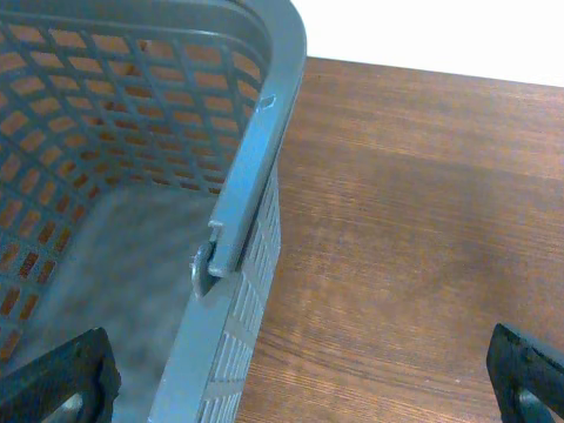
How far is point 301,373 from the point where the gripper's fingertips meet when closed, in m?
0.316

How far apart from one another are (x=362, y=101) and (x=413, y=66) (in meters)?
0.099

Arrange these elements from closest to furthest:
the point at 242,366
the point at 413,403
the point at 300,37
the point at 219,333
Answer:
the point at 219,333 < the point at 300,37 < the point at 242,366 < the point at 413,403

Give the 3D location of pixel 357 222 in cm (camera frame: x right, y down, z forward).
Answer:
(9.0, 1.3, 44.7)

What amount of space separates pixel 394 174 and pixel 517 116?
0.187 meters

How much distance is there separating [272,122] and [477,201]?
0.356 m

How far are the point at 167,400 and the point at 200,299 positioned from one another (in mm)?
37

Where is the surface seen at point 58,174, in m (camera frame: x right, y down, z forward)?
(-0.234, -0.039, 0.411)

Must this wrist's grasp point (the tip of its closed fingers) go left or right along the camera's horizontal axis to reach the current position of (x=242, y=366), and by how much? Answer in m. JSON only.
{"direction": "left", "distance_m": 0.038}

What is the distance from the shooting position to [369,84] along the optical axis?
538mm

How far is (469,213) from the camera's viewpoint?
433mm

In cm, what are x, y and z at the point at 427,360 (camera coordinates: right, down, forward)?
(14.5, 14.8, 37.2)

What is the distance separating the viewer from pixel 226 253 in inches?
5.85

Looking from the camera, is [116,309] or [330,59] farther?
[330,59]

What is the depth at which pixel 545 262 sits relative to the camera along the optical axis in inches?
15.58

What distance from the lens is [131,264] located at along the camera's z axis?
17.08 inches

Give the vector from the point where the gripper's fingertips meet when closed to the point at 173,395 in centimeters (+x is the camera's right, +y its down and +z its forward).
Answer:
(-4.3, 3.1, 4.2)

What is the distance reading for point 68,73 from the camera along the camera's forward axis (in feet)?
1.078

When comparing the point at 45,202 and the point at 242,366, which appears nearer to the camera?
the point at 242,366

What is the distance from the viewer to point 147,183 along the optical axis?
472 mm

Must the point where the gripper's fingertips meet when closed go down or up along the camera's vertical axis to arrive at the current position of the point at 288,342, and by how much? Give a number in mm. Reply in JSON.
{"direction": "down", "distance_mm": 103}

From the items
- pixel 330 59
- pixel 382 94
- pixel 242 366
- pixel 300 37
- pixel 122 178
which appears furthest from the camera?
pixel 330 59

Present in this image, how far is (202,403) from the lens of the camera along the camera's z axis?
0.136 meters

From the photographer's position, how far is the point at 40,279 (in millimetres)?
417

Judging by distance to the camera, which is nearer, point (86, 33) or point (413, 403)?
point (86, 33)

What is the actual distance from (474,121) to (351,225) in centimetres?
22.1

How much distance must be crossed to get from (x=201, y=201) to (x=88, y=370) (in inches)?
14.86
